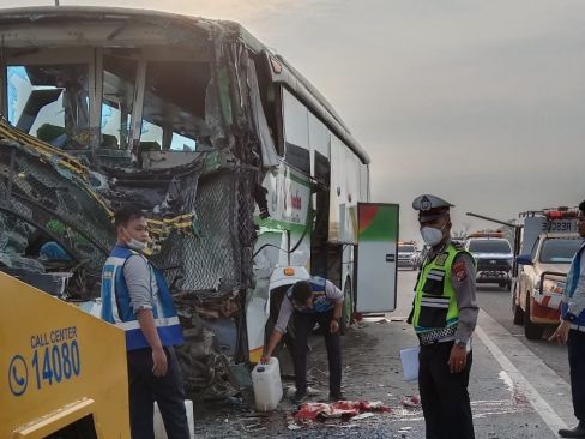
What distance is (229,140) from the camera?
691 centimetres

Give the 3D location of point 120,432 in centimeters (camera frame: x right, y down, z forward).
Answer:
(-76, 94, 347)

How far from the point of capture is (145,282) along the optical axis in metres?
4.83

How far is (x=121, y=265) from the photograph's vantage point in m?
4.86

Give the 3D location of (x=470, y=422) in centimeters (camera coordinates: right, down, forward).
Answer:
(113, 130, 501)

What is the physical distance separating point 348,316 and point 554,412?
6.18m

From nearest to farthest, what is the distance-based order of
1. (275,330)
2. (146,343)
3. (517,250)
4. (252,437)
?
(146,343) < (252,437) < (275,330) < (517,250)

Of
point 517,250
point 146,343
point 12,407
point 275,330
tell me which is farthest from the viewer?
point 517,250

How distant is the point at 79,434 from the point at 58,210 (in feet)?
13.7

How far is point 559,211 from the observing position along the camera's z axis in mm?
14037

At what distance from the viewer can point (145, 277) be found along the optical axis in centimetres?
485

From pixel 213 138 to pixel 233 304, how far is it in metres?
1.47

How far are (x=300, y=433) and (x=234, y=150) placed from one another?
247 cm

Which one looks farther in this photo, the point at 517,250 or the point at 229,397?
the point at 517,250

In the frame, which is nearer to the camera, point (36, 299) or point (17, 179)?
point (36, 299)

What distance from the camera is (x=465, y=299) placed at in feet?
16.4

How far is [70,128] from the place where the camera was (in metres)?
7.41

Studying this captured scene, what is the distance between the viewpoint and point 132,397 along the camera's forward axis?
16.7 feet

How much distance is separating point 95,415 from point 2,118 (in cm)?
484

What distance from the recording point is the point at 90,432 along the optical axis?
3.18 m

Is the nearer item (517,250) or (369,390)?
(369,390)

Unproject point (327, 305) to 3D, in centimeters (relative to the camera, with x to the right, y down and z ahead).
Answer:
(36, 87, 799)

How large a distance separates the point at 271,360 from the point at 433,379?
251cm
